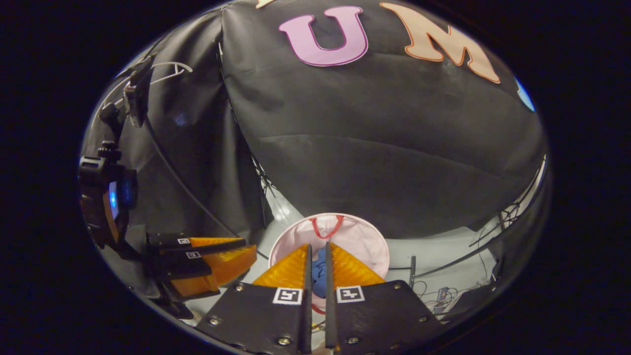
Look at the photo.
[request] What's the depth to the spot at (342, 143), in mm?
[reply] 515 millimetres.
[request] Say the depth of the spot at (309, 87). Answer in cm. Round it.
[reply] 42 centimetres.
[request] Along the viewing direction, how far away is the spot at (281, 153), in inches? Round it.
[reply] 26 inches.
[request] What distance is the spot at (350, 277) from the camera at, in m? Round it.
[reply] 0.08 metres.
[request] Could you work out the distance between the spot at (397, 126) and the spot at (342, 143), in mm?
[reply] 196 millimetres.
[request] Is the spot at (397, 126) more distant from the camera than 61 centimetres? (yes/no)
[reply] No.
